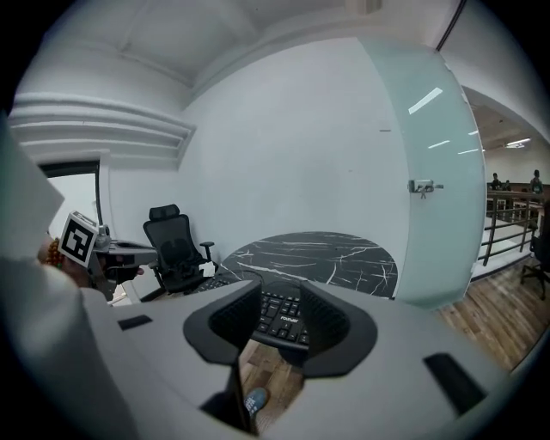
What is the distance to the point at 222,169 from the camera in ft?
4.004

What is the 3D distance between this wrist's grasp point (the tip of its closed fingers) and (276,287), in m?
0.335

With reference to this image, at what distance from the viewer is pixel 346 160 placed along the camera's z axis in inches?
31.37

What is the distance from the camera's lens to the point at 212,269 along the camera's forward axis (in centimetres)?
106.2

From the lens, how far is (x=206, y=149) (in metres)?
1.268

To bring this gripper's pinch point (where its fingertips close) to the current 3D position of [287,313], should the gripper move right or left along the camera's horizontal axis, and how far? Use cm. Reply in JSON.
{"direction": "right", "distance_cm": 2.8}

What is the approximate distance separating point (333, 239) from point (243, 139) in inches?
44.20

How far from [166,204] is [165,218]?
319 millimetres

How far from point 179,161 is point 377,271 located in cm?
234.7

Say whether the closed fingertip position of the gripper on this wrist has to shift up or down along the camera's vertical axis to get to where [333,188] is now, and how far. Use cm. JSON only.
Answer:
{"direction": "up", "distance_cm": 26.8}

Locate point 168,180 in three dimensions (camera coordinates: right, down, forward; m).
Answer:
(-1.536, -0.542, 1.452)

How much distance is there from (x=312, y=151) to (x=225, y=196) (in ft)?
2.992

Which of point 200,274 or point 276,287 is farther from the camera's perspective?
point 200,274

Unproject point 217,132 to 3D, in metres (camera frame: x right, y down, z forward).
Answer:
(-0.649, -0.926, 1.173)

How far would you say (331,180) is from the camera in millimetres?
864

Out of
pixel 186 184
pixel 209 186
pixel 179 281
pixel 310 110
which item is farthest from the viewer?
pixel 186 184

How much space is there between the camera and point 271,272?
485 millimetres

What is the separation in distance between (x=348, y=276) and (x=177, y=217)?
175.2 centimetres

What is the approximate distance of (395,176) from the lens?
2.225ft

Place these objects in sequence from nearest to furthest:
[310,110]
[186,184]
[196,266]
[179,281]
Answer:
[310,110] → [179,281] → [196,266] → [186,184]

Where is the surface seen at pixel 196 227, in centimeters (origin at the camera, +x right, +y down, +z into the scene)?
(-108.9, 11.2, 155.9)

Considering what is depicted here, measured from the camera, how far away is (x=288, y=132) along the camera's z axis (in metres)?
0.911

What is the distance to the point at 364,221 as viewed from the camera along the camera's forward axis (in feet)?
2.674

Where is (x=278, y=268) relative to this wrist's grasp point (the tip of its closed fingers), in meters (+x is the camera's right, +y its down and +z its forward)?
(0.009, 0.151, 0.406)

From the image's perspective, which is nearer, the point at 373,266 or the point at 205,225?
the point at 373,266

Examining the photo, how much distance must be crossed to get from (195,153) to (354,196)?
1.769m
